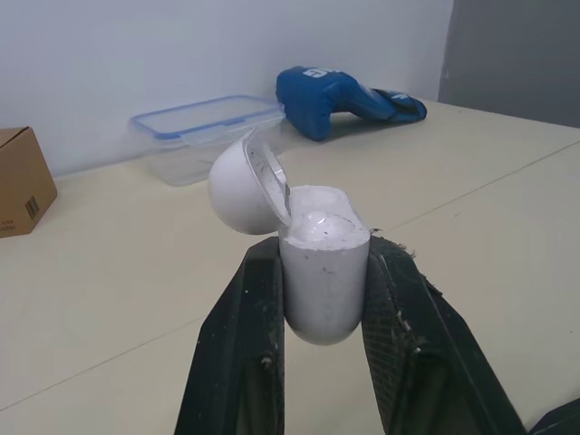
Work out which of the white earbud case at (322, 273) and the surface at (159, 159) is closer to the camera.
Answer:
The white earbud case at (322, 273).
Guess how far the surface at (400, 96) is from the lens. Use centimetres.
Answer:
About 67.0 centimetres.
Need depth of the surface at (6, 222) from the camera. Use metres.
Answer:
About 0.385 metres.
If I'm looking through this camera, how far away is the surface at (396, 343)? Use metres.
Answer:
About 0.063 metres.
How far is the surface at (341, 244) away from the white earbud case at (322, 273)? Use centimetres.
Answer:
About 0.7 centimetres.
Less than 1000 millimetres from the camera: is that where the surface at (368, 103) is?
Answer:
Yes.
